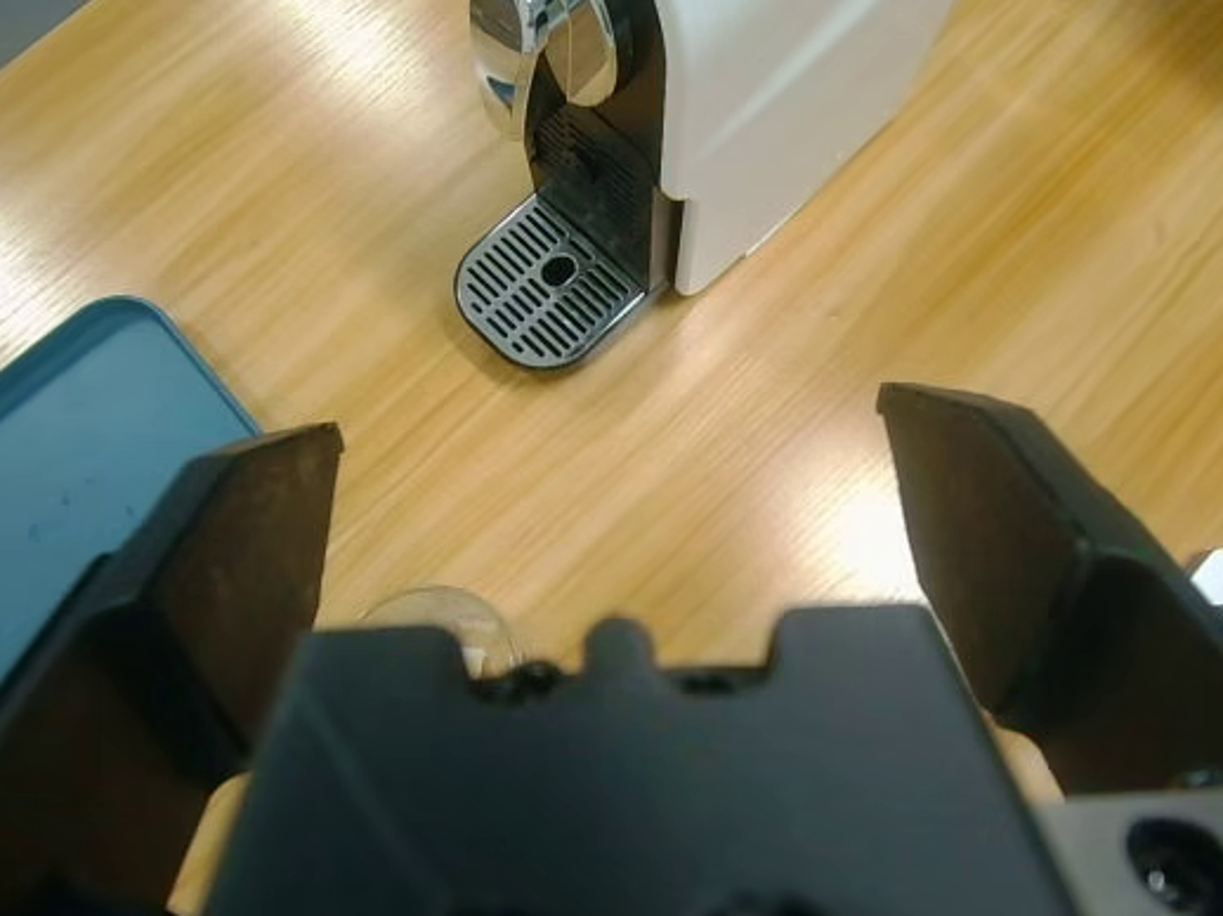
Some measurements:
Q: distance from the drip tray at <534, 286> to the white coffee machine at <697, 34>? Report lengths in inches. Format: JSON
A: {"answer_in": 6.7}
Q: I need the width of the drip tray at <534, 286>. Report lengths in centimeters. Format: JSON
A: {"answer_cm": 8.3}
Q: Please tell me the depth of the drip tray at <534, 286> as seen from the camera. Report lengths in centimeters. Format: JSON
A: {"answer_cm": 35.8}
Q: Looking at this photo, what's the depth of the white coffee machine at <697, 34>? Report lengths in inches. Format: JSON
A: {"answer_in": 8.1}
